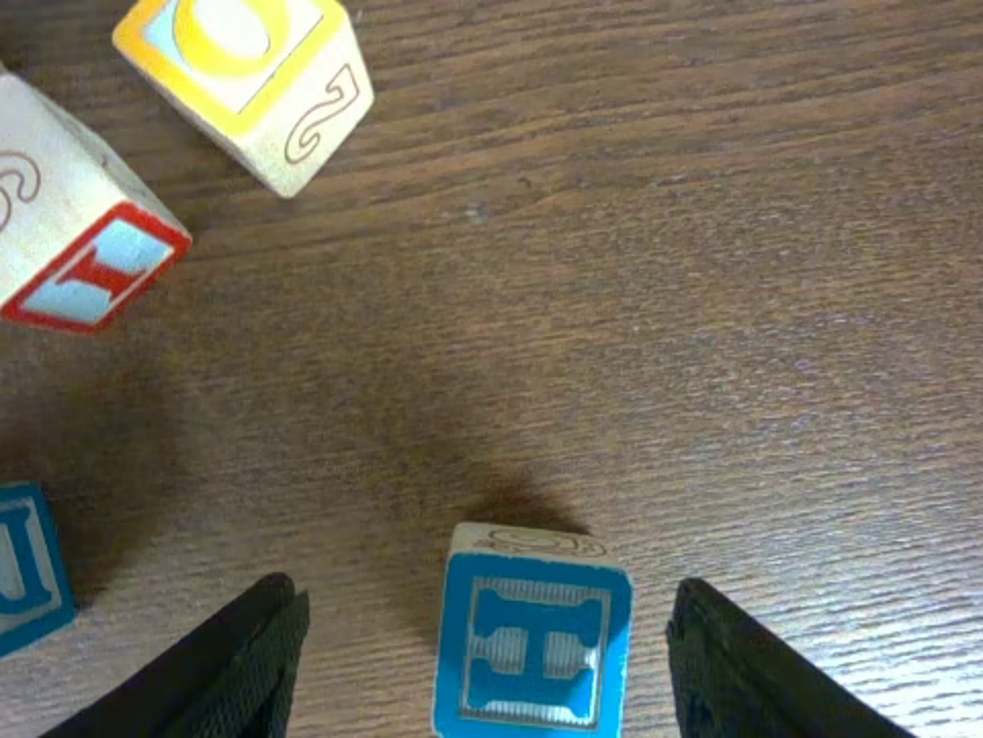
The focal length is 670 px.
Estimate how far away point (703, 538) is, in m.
0.137
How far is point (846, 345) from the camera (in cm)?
14.1
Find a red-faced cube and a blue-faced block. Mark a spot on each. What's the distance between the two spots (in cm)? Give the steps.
Red-faced cube: at (11, 187), depth ≈ 11.0 cm
Blue-faced block: at (539, 587), depth ≈ 10.3 cm
Offset in the image plane ≈ 10.9 cm
Depth offset = 11.0 - 10.3 = 0.7 cm
Total distance = sqrt(offset in the image plane^2 + depth offset^2) = sqrt(10.9^2 + 0.7^2) = 10.9 cm
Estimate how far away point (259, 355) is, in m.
0.140
